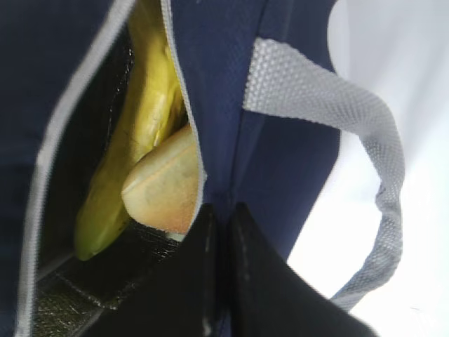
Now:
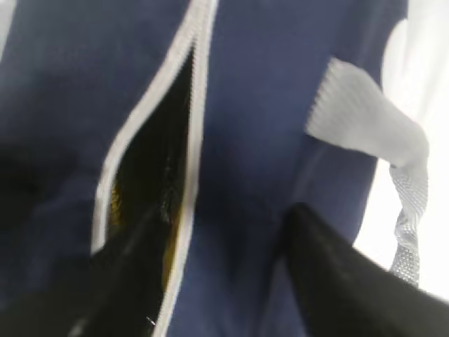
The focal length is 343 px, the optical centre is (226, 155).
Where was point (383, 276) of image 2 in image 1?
on the gripper
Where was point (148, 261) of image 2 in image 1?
on the gripper
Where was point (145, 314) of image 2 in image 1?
on the gripper
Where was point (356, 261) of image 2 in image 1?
on the gripper
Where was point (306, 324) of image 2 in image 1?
on the gripper
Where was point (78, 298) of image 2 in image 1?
on the gripper
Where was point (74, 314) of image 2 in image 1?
on the gripper
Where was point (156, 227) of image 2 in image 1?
on the gripper
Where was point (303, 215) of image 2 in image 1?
on the gripper
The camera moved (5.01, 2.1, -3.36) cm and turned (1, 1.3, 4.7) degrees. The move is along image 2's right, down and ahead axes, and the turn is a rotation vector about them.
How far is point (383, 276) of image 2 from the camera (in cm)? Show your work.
Same point in image 1: it moves with the camera, so can't triangulate
Estimated depth ≈ 7.5 cm
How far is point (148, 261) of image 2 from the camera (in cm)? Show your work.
Same point in image 1: it moves with the camera, so can't triangulate
Estimated depth ≈ 10.2 cm
